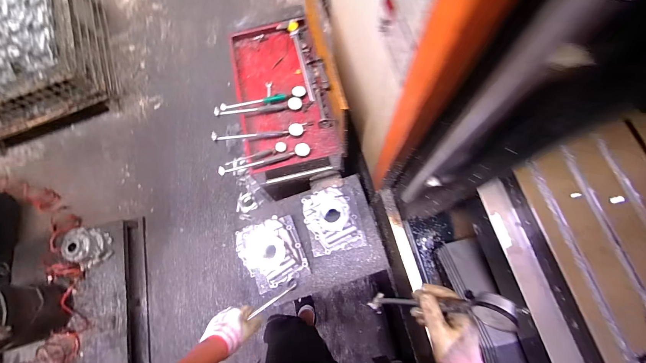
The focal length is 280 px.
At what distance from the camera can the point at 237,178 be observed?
1.745 metres

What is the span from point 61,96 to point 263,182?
156.7 cm

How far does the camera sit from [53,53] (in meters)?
1.475

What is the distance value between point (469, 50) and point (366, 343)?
4.611 ft

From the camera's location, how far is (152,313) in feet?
5.096

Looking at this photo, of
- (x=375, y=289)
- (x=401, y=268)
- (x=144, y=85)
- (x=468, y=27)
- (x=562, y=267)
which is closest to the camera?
(x=468, y=27)

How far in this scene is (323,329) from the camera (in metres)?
1.403

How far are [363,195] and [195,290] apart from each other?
1.127 m

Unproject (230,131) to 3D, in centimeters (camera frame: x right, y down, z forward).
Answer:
(-57.3, -30.9, 175.1)

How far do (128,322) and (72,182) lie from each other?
39.58 inches

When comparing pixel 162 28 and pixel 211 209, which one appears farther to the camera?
pixel 162 28

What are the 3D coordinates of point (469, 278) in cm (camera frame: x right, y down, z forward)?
(53.3, 35.3, 103.2)

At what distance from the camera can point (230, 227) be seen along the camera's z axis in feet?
5.603

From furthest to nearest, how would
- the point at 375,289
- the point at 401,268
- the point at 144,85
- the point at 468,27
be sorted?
the point at 144,85
the point at 375,289
the point at 401,268
the point at 468,27

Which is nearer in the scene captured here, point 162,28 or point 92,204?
point 92,204

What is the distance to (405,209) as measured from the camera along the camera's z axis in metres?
1.030

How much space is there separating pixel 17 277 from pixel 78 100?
1067 mm

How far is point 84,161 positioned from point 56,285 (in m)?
0.797

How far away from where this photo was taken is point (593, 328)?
0.724 meters

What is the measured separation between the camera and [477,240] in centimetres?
103.7

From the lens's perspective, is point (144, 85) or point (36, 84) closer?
point (36, 84)

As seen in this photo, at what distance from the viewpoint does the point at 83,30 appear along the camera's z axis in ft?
5.684

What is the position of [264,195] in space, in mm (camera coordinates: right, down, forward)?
(-321, 78, 1548)
